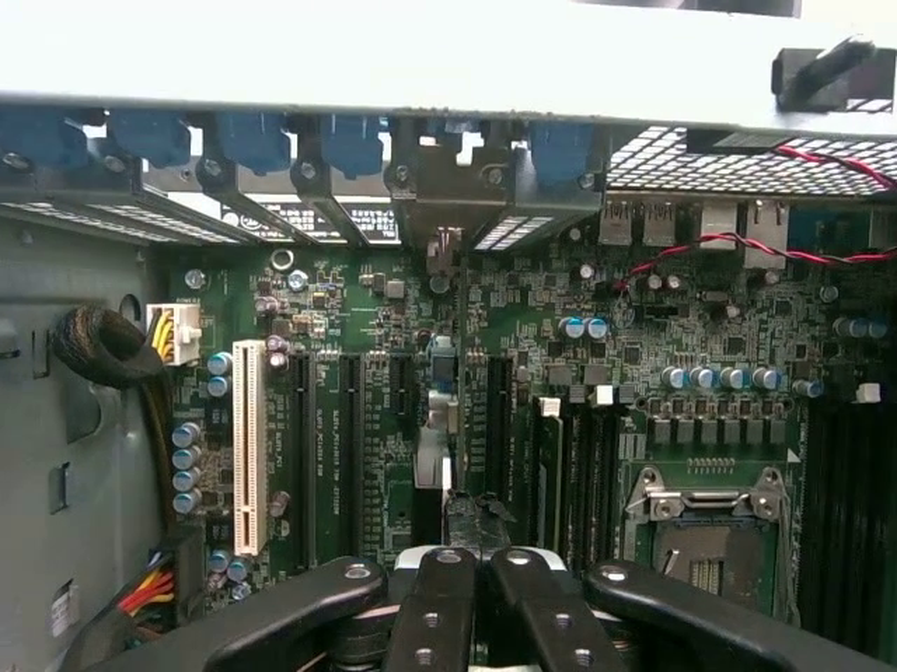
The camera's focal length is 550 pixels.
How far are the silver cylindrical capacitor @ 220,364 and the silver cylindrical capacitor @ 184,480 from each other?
5.0 centimeters

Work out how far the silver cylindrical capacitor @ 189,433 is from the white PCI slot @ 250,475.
3.1 centimeters

